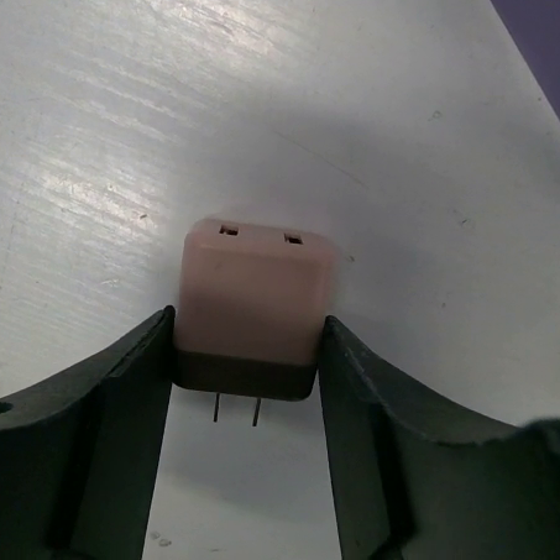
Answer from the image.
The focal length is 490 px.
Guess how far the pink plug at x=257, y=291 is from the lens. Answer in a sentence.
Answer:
The camera is separated from the pink plug at x=257, y=291 by 12.8 centimetres.
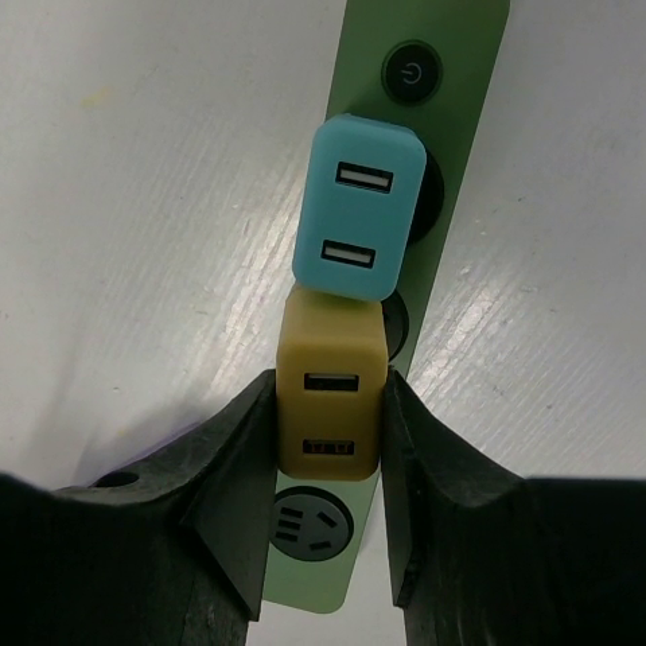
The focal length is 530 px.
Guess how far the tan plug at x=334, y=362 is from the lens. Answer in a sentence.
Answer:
The camera is separated from the tan plug at x=334, y=362 by 12.6 centimetres.
